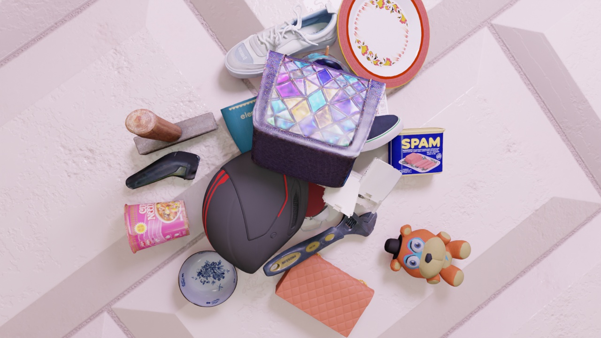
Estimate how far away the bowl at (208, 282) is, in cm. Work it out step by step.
Edge pixels: (178, 278), (237, 278)
Real span parallel to the image plane ≈ 11.9 cm
Span in pixels = 237 − 178 = 59 px
Focal length ≈ 430 px
Distance from the camera = focal length × real span ÷ span in pixels = 430 × 11.9 ÷ 59 = 86.7 cm
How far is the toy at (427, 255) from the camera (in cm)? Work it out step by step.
Edge pixels: (388, 239), (464, 258)
Real span parallel to the image plane ≈ 16.5 cm
Span in pixels = √((464 − 388)² + (258 − 239)²) = 78 px
Distance from the camera = focal length × real span ÷ span in pixels = 430 × 16.5 ÷ 78 = 91.0 cm
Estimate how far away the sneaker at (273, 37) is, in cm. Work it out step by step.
Edge pixels: (225, 66), (336, 19)
Real span parallel to the image plane ≈ 23.4 cm
Span in pixels = √((336 − 225)² + (66 − 19)²) = 121 px
Distance from the camera = focal length × real span ÷ span in pixels = 430 × 23.4 ÷ 121 = 83.2 cm
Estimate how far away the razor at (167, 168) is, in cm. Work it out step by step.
Edge pixels: (126, 179), (198, 167)
Real span parallel to the image plane ≈ 14.3 cm
Span in pixels = √((198 − 126)² + (179 − 167)²) = 73 px
Distance from the camera = focal length × real span ÷ span in pixels = 430 × 14.3 ÷ 73 = 84.2 cm
